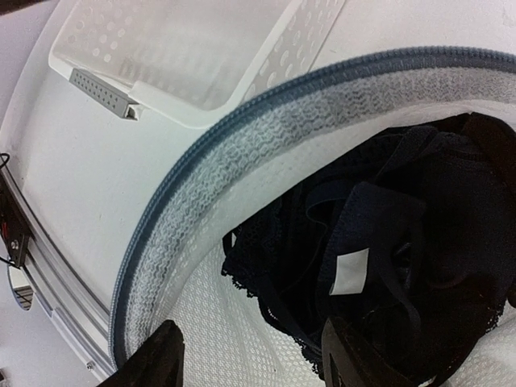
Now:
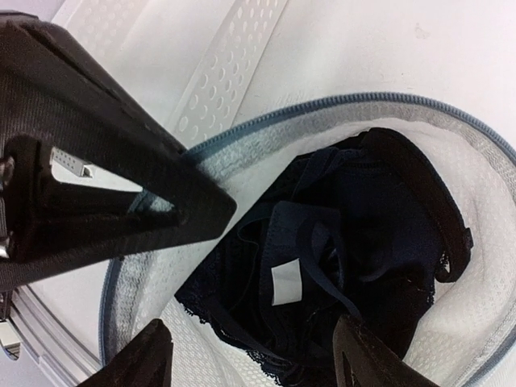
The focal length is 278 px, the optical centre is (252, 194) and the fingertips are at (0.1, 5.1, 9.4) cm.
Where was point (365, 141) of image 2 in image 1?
[469, 127]
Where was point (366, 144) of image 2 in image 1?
[470, 131]
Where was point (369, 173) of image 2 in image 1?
[468, 166]
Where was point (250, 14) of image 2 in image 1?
out of view
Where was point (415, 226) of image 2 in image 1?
[502, 235]
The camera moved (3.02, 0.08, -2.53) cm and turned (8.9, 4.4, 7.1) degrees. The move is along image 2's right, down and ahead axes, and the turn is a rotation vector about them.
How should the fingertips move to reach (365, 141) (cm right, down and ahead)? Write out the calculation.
Same point in image 1: (469, 127)
Lens distortion: too large to triangulate
Depth by eye ≈ 13.3 cm
Right of the camera ≈ 5.8 cm
Down from the camera ≈ -2.7 cm
Offset = (right, down, depth) − fingertips = (5.8, -2.7, 13.3) − (0.1, 5.1, 9.4) = (5.7, -7.8, 3.9) cm
Between the fingers? no
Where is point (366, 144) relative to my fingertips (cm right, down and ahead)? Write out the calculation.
Same point in image 1: (470, 131)
Lens distortion: too large to triangulate
Depth by eye ≈ 13.2 cm
Right of the camera ≈ 5.8 cm
Down from the camera ≈ -2.5 cm
Offset = (right, down, depth) − fingertips = (5.8, -2.5, 13.2) − (0.1, 5.1, 9.4) = (5.7, -7.6, 3.8) cm
Between the fingers? no
